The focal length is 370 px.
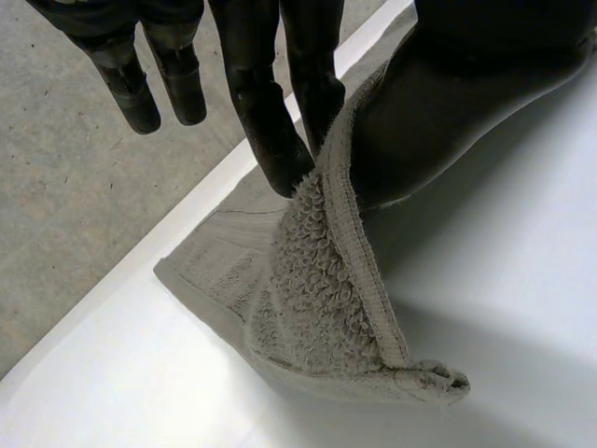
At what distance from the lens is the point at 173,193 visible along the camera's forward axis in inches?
26.57

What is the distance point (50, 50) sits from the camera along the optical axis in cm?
55.6

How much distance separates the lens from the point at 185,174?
2.236 feet

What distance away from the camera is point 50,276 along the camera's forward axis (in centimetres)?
58.7

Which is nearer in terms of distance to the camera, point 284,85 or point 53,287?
point 53,287

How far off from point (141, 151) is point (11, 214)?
0.705ft

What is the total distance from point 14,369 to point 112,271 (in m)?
0.197

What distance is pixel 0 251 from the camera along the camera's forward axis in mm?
551

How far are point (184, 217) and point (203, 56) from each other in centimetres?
31.2

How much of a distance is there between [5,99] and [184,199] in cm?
29.5

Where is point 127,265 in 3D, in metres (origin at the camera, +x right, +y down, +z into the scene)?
(-0.279, 0.062, 0.592)

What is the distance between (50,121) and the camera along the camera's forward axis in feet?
1.857

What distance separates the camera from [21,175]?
554 mm

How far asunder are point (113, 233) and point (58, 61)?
0.926 ft

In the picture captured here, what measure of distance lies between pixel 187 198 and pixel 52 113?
242 millimetres

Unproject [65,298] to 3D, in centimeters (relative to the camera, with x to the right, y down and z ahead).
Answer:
(-38.6, 11.8, 60.1)

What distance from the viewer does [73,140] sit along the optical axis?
0.584 metres

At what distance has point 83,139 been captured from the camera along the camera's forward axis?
1.941 feet

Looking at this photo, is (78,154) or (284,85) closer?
(78,154)

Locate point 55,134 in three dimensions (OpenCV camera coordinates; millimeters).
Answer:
(-383, -145, 571)

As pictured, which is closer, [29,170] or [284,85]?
[29,170]
